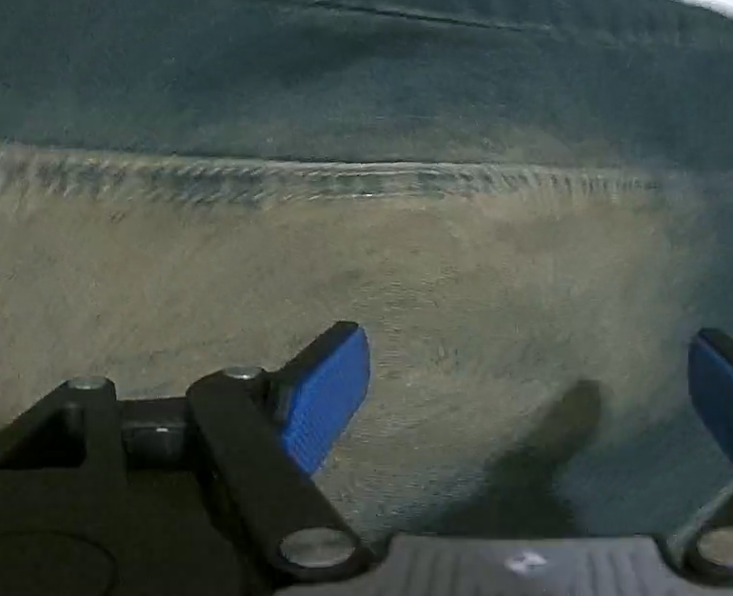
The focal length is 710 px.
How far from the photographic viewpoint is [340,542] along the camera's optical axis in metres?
0.070

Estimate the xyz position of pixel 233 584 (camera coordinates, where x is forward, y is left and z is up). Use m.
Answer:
(0.063, 0.013, -0.027)

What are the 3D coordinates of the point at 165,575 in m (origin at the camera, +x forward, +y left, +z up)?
(0.064, 0.020, -0.027)

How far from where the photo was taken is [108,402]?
0.103 m

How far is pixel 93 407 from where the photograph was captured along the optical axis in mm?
101

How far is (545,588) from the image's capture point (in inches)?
2.37

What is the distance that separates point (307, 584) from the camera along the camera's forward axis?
0.066 metres

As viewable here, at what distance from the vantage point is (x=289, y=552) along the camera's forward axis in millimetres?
69

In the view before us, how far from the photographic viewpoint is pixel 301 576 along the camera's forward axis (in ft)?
0.217

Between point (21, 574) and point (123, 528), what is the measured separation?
0.013m

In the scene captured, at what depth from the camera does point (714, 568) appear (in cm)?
5.8
